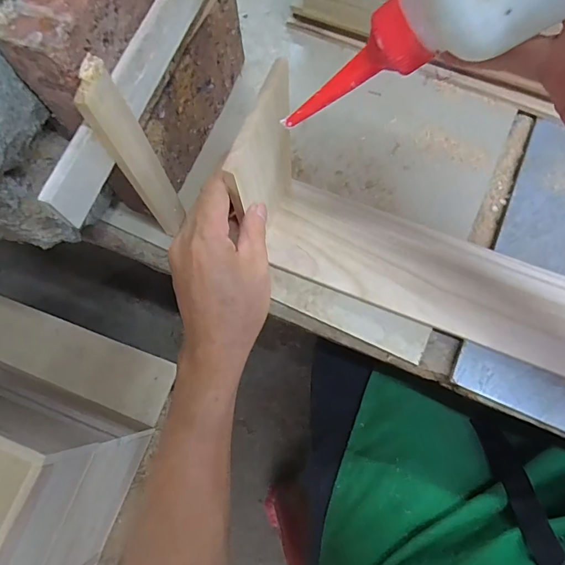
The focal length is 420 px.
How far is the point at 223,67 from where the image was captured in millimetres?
418

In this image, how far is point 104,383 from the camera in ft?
2.01

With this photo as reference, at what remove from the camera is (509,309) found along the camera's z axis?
37.6 cm

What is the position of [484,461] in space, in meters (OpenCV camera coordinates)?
(0.216, 0.192, 0.446)

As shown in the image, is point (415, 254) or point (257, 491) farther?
point (257, 491)

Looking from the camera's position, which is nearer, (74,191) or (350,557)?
(74,191)

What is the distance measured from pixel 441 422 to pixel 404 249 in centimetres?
21.3

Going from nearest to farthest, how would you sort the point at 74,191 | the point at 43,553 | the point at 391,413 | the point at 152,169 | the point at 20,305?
the point at 74,191 < the point at 152,169 < the point at 43,553 < the point at 391,413 < the point at 20,305

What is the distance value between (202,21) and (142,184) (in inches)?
6.06

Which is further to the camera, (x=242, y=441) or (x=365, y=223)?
(x=242, y=441)

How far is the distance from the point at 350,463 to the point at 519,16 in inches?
16.38

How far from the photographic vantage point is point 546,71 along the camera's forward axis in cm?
18.9

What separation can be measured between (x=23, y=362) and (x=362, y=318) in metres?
0.52

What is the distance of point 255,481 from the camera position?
97.5 cm

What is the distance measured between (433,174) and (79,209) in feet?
1.08

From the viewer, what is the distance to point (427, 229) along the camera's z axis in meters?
0.40

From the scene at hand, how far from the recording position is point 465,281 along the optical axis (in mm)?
382

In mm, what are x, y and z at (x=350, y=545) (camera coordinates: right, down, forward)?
(64, 248, 394)

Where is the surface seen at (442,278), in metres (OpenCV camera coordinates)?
(0.147, -0.004, 0.384)

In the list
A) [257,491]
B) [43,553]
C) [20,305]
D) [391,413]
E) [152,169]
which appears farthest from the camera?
[257,491]

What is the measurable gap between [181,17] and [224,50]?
4.57 inches

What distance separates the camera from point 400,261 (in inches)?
15.37

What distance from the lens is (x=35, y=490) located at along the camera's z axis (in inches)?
12.87
